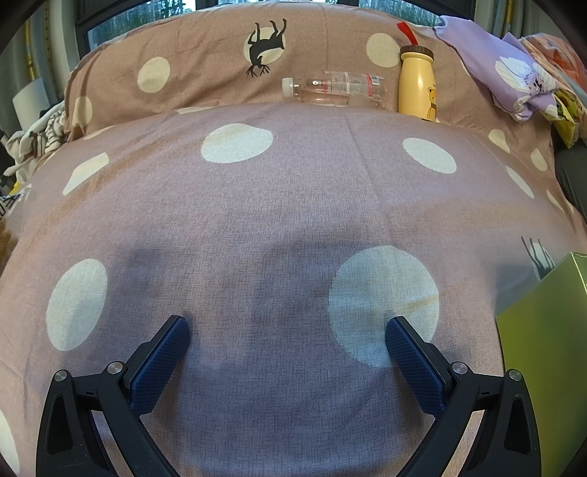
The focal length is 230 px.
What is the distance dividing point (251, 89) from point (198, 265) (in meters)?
0.33

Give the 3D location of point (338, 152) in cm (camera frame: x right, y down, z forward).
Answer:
(4.1, -7.9, 19.9)

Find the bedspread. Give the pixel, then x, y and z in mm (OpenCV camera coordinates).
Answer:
[291, 204], at (-1, -22, 153)

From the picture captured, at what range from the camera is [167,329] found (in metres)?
0.09

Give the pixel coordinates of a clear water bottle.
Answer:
(336,87)

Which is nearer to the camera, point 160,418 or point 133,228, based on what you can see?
point 160,418

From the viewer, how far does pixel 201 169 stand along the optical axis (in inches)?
6.99

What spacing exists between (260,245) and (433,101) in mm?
366

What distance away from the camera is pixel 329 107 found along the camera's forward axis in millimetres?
279

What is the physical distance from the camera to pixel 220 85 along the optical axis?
0.32 meters

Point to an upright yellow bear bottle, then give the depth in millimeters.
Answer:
[417, 83], 274 millimeters

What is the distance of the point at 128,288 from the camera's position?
11.1cm

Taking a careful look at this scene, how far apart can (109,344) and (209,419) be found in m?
0.07

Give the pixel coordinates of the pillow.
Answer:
(215,61)

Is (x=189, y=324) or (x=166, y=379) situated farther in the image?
(x=189, y=324)

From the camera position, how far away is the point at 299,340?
0.10m

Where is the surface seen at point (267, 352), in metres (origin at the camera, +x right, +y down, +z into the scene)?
(-0.011, 0.051, 0.095)

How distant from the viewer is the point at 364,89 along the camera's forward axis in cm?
29.2

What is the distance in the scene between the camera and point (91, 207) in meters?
0.15

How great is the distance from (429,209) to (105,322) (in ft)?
0.77

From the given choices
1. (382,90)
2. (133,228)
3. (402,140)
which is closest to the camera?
(133,228)
